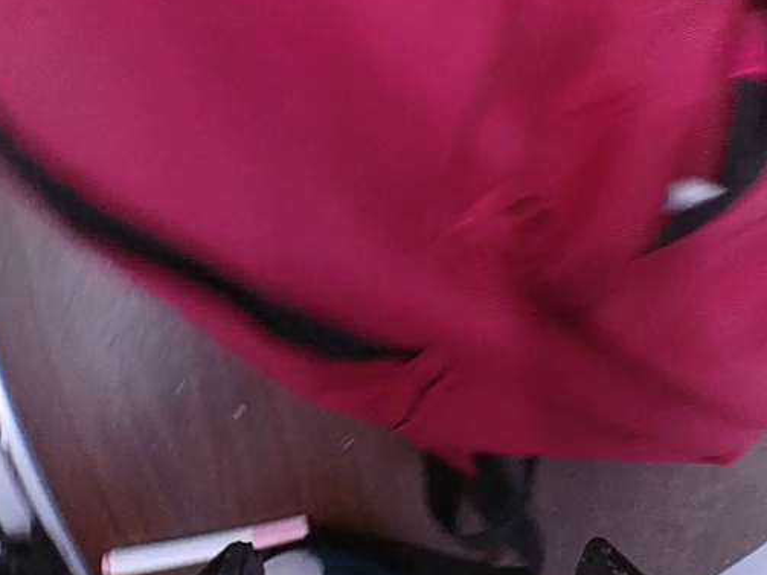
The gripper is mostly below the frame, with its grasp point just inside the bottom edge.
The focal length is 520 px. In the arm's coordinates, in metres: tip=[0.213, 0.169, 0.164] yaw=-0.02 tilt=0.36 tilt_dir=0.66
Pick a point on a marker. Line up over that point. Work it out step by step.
Marker: pixel (194, 549)
Going straight down, the gripper lands at: (323, 349)
Error right in the picture ≈ -0.082 m
Error up in the picture ≈ -0.108 m
Picture right, in the arm's axes = (cos(yaw), sin(yaw)) = (cos(-0.02), sin(-0.02)) = (1.000, -0.020)
Picture up, in the arm's axes = (-sin(yaw), cos(yaw)) = (0.020, 1.000)
Move = error right × picture right + error up × picture up = -0.082 × (1.000, -0.020) + (-0.108) × (0.020, 1.000) = (-0.084, -0.106) m
Goal = tip + move = (0.213, 0.169) + (-0.084, -0.106) = (0.129, 0.063) m
Distance to move = √((-0.084)² + (-0.106)²) = 0.135 m
Lined up to begin with (within 0.02 m)? 0.135 ≥ 0.02, so no
